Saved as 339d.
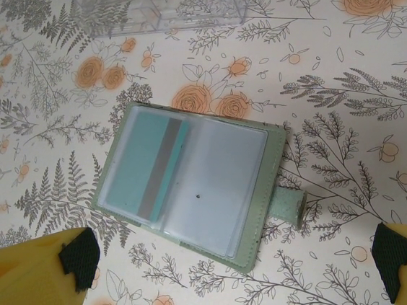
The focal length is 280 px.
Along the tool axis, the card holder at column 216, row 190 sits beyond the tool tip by 10.5 centimetres.
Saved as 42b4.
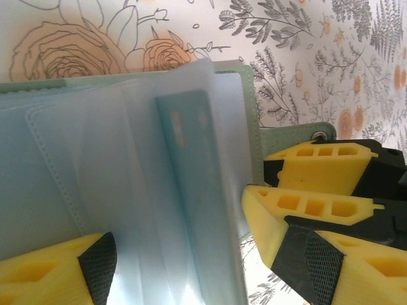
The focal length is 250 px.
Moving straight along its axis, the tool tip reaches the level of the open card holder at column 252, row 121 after 7.6 centimetres.
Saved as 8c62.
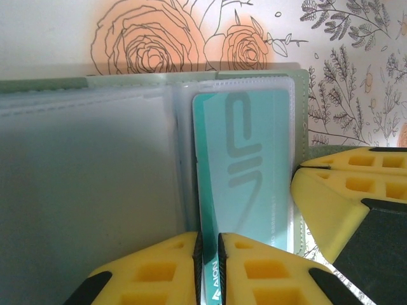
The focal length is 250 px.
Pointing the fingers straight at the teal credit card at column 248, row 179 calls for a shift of 1.6 centimetres to the right and 1.6 centimetres up.
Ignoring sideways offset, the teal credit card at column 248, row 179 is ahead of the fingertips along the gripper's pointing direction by 2.1 centimetres.
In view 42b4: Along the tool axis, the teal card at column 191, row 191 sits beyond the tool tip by 2.8 centimetres.
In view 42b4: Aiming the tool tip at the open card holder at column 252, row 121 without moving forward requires 2.7 centimetres to the right and 2.3 centimetres up.
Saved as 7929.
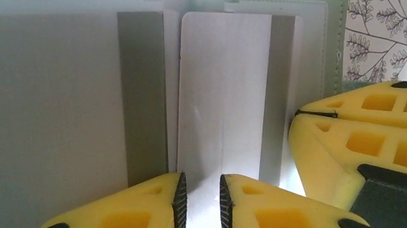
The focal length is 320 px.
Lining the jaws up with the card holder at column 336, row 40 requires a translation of 5.8 centimetres to the right and 2.5 centimetres up.
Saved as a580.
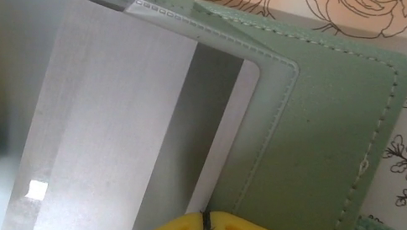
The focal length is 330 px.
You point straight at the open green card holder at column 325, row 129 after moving 3.0 centimetres to the right and 3.1 centimetres up.
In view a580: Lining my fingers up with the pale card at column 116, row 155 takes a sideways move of 2.5 centimetres to the left.
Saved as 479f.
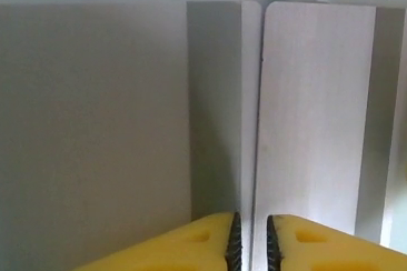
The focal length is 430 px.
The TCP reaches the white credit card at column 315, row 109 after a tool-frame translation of 1.5 centimetres to the right, 1.7 centimetres up and 2.5 centimetres forward.
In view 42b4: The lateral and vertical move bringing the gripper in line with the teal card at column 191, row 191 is 0.9 centimetres to the left and 0.5 centimetres up.
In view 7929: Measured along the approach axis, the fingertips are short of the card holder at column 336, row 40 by 5.9 centimetres.
